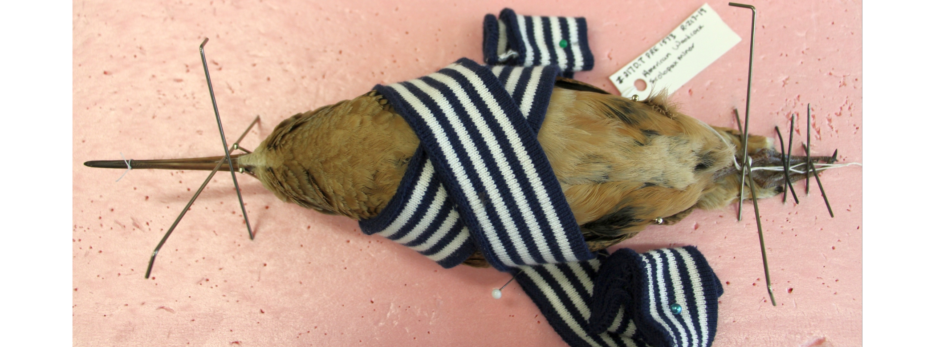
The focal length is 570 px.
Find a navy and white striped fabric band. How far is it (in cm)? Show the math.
Pixel: (480, 170)
Edges: (450, 66), (511, 271)
Span in pixels = sqrt((511 - 450)**2 + (271 - 66)**2) = 214 px
True span ~ 7.7 cm
Depth = focal length * true span / span in pixels = 570 * 7.7 / 214 = 20.5 cm
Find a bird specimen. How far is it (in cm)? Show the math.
Pixel: (573, 139)
Edges: (91, 162), (831, 162)
Span in pixels = 831 - 91 = 740 px
True span ~ 27.5 cm
Depth = focal length * true span / span in pixels = 570 * 27.5 / 740 = 21.2 cm
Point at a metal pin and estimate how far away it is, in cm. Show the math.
Pixel: (222, 139)
Edges: (202, 41), (250, 238)
Span in pixels = sqrt((250 - 202)**2 + (238 - 41)**2) = 203 px
True span ~ 7.4 cm
Depth = focal length * true span / span in pixels = 570 * 7.4 / 203 = 20.8 cm
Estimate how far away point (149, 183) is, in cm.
27.6
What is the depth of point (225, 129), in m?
0.276
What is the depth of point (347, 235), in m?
0.275
